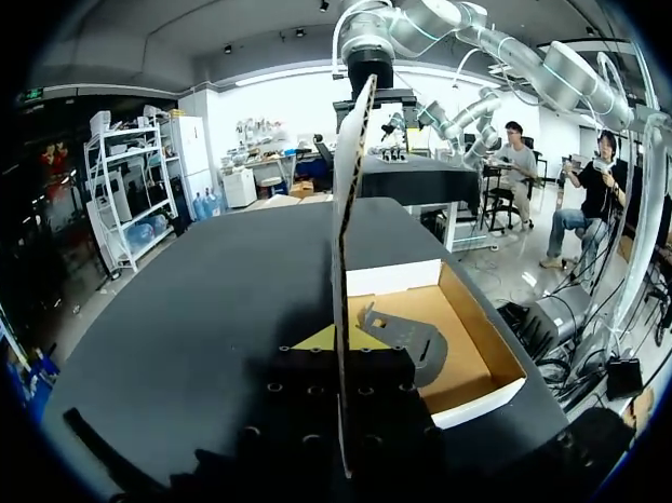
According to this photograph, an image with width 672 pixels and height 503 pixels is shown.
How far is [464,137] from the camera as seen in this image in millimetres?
1596

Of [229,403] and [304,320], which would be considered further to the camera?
[304,320]

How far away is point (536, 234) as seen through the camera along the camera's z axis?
195.3 cm

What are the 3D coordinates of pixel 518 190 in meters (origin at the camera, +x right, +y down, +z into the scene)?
(2.101, -0.690, 1.947)

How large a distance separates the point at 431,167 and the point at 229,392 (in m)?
1.445

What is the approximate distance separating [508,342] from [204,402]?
1.039ft

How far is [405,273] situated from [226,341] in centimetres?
23.5

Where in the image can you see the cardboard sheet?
(348,207)

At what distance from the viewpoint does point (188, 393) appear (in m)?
0.164

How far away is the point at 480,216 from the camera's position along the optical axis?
157.7cm

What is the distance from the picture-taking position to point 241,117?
4.179 m

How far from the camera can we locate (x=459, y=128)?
3.653 feet

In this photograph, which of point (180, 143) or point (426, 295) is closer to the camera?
point (426, 295)

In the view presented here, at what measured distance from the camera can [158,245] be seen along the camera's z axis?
264.6cm

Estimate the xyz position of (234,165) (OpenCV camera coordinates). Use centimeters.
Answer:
(-210.3, -176.2, 416.3)

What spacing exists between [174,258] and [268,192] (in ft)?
12.888

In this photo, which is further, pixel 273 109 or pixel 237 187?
pixel 273 109

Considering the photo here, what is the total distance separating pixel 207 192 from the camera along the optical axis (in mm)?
3677
